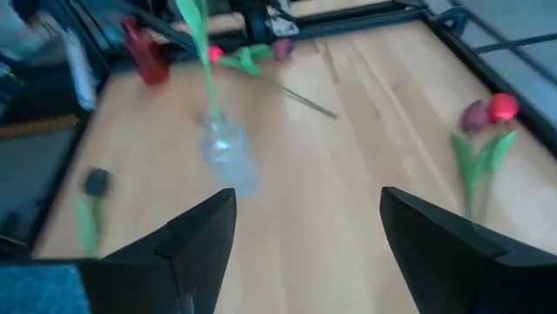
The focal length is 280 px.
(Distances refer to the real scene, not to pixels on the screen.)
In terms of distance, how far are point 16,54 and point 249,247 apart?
76.1cm

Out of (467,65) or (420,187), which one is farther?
(467,65)

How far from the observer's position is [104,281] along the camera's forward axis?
40 millimetres

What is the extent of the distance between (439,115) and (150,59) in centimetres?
55.3

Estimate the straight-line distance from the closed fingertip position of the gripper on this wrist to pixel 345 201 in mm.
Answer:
285

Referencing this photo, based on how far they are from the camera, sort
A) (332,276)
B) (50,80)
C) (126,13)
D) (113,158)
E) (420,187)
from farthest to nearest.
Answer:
(50,80), (126,13), (113,158), (420,187), (332,276)

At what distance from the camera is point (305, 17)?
67.6cm

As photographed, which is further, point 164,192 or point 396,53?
point 396,53

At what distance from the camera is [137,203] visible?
1.372 ft

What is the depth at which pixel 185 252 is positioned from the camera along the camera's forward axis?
0.066 m

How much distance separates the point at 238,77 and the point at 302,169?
277 mm

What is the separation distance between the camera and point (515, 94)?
442 millimetres

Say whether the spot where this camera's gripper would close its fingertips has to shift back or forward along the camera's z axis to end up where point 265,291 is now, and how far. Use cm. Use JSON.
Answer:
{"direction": "forward", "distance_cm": 21.1}

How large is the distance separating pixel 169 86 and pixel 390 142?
45.6cm

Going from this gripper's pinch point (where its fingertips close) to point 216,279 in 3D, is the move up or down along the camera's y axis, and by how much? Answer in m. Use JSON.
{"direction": "down", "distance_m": 0.023}

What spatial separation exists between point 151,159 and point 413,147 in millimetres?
419

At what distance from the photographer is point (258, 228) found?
371 mm

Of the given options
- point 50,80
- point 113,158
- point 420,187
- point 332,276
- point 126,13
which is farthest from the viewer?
point 50,80

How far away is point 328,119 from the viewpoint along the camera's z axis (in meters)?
0.480

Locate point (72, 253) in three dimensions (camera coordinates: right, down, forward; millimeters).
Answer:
(-277, 133, 379)

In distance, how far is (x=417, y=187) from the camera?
0.379m

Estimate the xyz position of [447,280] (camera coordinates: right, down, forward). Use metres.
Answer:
(0.042, 0.031, 0.069)

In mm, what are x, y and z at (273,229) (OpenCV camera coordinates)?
(-5, 97, 366)

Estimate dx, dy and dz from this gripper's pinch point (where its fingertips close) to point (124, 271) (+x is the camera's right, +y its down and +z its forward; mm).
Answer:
(-35, 0, -65)

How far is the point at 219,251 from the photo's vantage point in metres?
0.092

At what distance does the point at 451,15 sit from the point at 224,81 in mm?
491

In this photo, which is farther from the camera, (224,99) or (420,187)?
(224,99)
